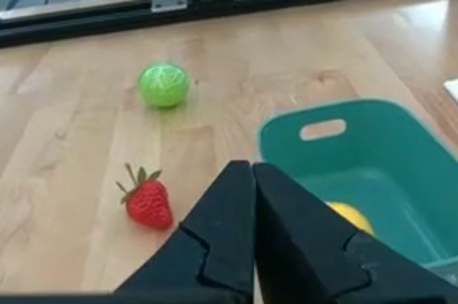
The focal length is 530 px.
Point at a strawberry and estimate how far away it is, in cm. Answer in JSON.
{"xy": [148, 207], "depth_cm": 36.7}
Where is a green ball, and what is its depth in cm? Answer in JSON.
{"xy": [162, 78], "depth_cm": 50.8}
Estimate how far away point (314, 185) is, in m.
0.385
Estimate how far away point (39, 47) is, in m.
0.728
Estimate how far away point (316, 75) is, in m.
0.545
